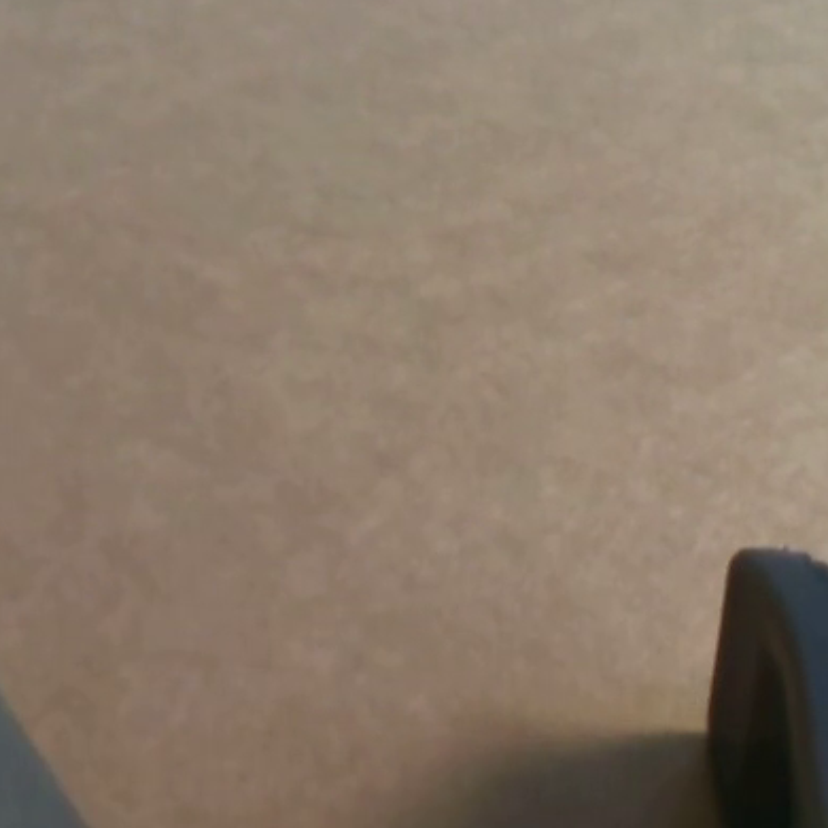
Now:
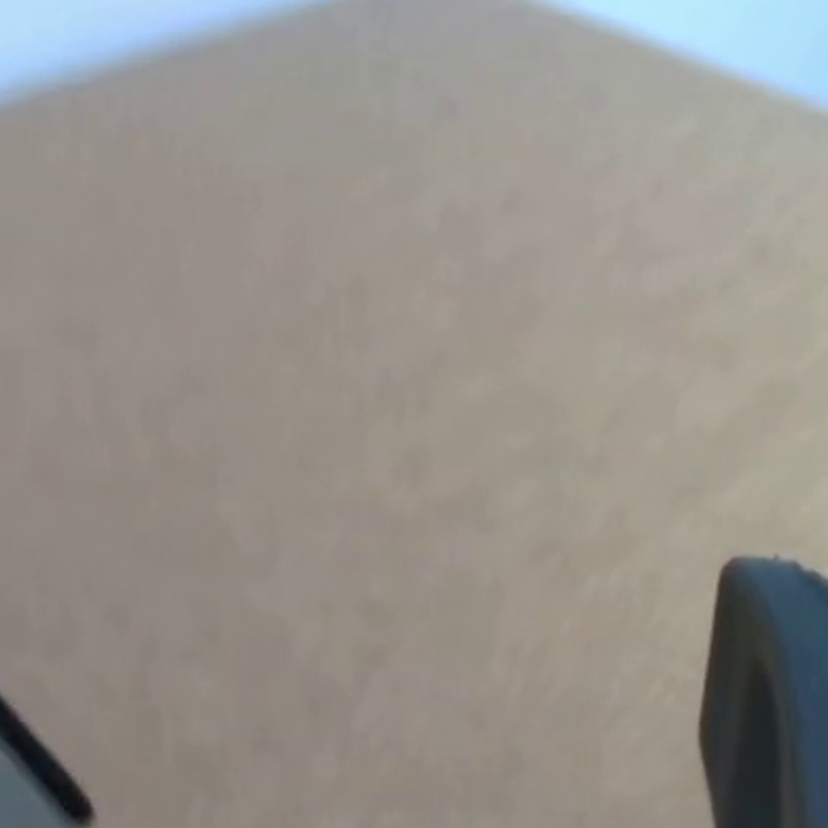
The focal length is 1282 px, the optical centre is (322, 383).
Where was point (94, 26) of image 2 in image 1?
out of view
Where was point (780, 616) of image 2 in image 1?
on the gripper
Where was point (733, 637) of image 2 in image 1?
on the gripper
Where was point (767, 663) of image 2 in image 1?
on the gripper
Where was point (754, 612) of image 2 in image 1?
on the gripper
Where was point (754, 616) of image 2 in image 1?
on the gripper
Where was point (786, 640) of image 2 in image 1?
on the gripper
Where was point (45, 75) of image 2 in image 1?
out of view
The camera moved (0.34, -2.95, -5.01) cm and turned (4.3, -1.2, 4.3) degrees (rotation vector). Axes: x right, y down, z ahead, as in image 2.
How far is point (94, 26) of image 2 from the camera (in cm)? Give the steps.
Same point in image 1: out of view, so can't triangulate
Depth by eye ≈ 38.2 cm
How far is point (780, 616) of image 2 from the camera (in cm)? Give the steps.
Same point in image 1: it moves with the camera, so can't triangulate
Depth by eye ≈ 9.9 cm
